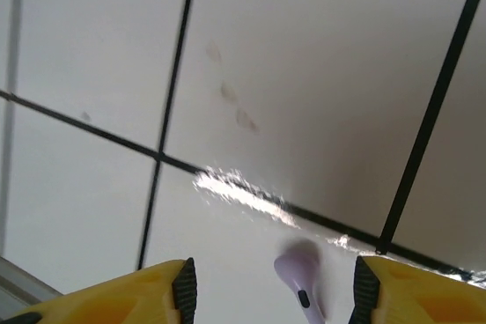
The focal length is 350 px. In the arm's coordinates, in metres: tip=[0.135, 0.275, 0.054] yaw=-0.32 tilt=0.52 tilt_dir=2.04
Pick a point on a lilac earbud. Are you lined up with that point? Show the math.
Lilac earbud: at (297, 268)
Spot straight below the gripper: (315, 226)
Offset right in the picture ≈ -0.007 m
Offset up in the picture ≈ -0.015 m
Picture right, in the arm's axes = (cos(yaw), sin(yaw)) = (cos(-0.32), sin(-0.32)) = (0.949, -0.315)
Picture up, in the arm's axes = (-sin(yaw), cos(yaw)) = (0.315, 0.949)
Move = offset right × picture right + offset up × picture up = -0.007 × (0.949, -0.315) + (-0.015) × (0.315, 0.949) = (-0.011, -0.012) m
Target = tip + move = (0.135, 0.275) + (-0.011, -0.012) = (0.124, 0.263) m
Length of the move = √((-0.011)² + (-0.012)²) = 0.016 m
Lined up (within 0.02 m)? 0.016 < 0.02, so yes
